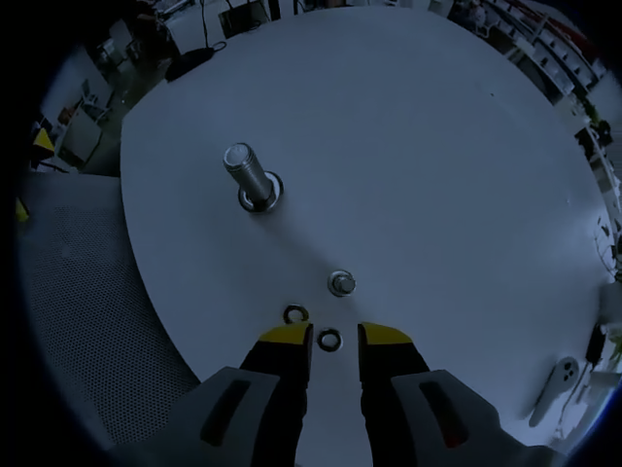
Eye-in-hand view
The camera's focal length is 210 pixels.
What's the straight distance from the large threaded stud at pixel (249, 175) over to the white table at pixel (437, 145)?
191 millimeters
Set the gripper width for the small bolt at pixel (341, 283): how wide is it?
21 millimeters
